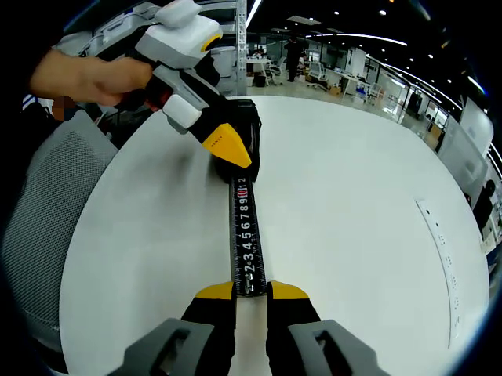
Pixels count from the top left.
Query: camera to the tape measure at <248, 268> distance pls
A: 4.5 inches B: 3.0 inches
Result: A
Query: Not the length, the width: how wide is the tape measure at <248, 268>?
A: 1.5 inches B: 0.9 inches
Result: B
